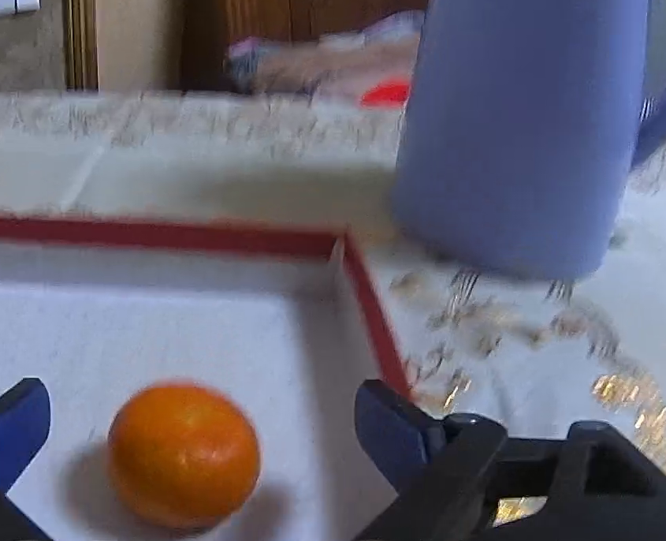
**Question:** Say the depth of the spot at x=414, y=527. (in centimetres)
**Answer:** I'd estimate 6.7 cm.

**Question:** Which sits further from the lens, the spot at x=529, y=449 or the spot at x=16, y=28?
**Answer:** That's the spot at x=16, y=28.

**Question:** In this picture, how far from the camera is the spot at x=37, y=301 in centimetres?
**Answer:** Approximately 23.4 cm.

